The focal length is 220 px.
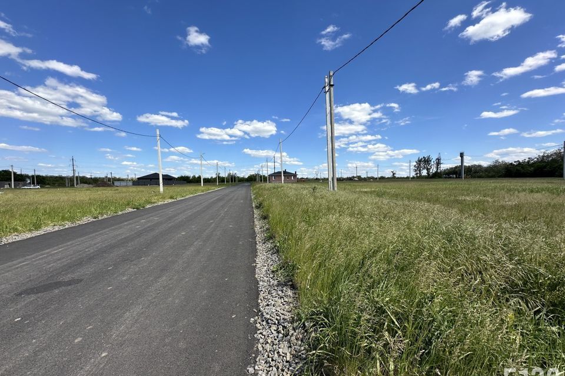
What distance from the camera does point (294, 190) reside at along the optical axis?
53.9 feet

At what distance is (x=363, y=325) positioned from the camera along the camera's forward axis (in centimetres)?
198

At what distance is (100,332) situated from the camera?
254cm

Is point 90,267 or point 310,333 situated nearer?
point 310,333

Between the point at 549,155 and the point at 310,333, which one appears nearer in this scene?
the point at 310,333

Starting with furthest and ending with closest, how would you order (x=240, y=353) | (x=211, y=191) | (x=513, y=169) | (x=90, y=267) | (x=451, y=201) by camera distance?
(x=513, y=169) → (x=211, y=191) → (x=451, y=201) → (x=90, y=267) → (x=240, y=353)

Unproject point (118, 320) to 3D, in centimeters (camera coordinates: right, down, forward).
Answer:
(-204, 165, 277)

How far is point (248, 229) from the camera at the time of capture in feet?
26.4

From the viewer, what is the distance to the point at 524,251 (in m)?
3.09

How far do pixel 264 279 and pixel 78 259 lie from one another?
14.1ft

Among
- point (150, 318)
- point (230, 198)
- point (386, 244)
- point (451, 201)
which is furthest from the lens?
point (230, 198)

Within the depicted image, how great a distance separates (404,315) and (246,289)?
92.7 inches

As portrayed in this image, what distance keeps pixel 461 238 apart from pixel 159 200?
21.1 meters

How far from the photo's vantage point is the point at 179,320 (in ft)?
9.09

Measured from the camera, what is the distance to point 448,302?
226 cm

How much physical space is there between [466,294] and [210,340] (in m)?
2.88

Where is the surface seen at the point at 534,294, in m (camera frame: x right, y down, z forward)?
(2.93, 1.24, 2.59)

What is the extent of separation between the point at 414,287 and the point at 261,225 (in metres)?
6.68

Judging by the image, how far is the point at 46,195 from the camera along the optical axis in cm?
2514

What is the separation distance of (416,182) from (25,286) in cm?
6093

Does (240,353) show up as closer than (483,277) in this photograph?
Yes

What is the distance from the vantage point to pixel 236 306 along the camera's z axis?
10.2 ft

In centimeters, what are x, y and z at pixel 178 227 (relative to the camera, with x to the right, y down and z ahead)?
(-384, 147, 822)
